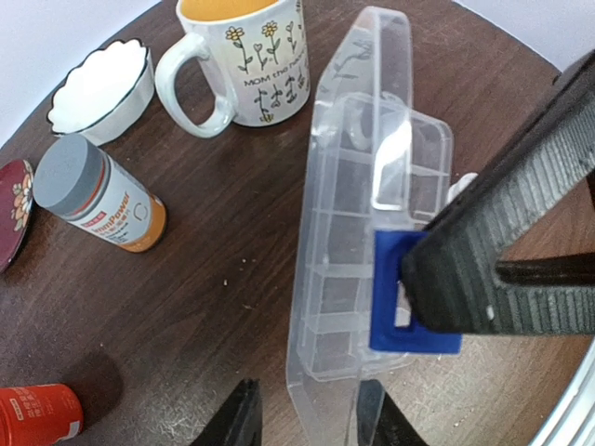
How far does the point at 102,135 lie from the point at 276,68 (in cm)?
19.6

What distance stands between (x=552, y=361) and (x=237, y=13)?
39.0 centimetres

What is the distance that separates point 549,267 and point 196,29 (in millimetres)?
212

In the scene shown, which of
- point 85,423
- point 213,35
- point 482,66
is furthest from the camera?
point 482,66

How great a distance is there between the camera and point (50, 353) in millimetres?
219

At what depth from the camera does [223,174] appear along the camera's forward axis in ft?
0.84

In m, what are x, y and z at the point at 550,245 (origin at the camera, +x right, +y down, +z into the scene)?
(0.213, 0.012, 0.215)

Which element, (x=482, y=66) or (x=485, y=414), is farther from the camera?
(x=482, y=66)

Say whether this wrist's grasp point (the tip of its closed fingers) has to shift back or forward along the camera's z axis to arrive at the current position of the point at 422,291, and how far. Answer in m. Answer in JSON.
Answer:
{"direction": "back", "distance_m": 0.043}

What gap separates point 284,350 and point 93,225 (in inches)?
6.22

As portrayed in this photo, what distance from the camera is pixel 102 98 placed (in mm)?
293

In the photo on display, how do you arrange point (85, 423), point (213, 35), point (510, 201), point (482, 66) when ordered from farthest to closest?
point (482, 66), point (85, 423), point (213, 35), point (510, 201)

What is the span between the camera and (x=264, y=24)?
163mm

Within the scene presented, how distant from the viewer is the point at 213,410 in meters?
0.20

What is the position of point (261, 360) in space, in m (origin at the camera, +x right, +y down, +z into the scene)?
(-0.031, 0.091, 0.210)

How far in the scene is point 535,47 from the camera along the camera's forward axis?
0.937ft

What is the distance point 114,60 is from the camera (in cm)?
28.5

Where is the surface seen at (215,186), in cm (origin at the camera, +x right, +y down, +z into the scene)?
(-7.6, -3.9, 25.5)

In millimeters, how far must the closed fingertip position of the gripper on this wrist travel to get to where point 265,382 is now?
128

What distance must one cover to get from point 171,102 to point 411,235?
7.48 inches

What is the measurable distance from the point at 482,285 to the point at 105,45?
1.781ft

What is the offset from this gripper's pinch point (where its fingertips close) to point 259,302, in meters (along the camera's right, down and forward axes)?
(-0.034, -0.002, 0.130)

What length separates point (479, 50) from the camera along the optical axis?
28.7cm

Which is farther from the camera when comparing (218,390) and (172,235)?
(172,235)

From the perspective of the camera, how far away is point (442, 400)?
189 mm

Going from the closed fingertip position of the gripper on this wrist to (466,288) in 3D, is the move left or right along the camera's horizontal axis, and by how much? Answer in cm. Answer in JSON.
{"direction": "right", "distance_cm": 2.6}

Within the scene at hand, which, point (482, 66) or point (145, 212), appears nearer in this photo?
point (145, 212)
